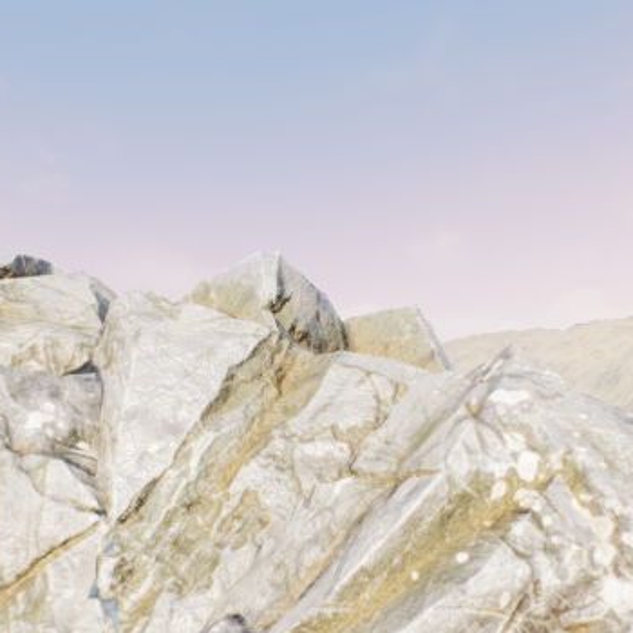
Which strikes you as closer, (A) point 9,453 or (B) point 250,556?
(B) point 250,556

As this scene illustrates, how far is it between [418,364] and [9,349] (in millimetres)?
14773

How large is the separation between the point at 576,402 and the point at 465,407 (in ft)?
6.62

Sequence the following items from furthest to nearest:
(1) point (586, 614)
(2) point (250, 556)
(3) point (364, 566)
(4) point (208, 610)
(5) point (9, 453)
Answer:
1. (5) point (9, 453)
2. (2) point (250, 556)
3. (4) point (208, 610)
4. (3) point (364, 566)
5. (1) point (586, 614)

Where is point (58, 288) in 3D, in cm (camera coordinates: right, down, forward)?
(-1117, -112, 2421)

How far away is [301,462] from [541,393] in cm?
622

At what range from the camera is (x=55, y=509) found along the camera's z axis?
45.4ft

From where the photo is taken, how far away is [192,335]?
17809 mm

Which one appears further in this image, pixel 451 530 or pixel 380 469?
pixel 380 469

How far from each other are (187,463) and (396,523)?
6.66 meters

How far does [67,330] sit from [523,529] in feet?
56.7

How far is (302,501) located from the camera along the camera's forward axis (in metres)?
13.5

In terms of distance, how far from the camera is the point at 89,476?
14.5 m

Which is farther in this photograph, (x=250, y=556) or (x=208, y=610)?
(x=250, y=556)

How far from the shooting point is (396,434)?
13092 millimetres

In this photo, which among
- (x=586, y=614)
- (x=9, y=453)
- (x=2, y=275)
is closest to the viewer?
(x=586, y=614)

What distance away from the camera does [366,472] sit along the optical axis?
12855mm

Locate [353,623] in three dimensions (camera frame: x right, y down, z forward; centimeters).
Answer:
(59, 513, 943)

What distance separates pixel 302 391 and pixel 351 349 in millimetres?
5999

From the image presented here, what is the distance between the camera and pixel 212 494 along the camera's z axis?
1450 centimetres

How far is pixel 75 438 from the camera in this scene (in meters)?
15.8

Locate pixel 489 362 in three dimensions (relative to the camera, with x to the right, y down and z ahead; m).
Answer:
(4.09, 1.18, 14.25)

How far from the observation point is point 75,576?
12.8m
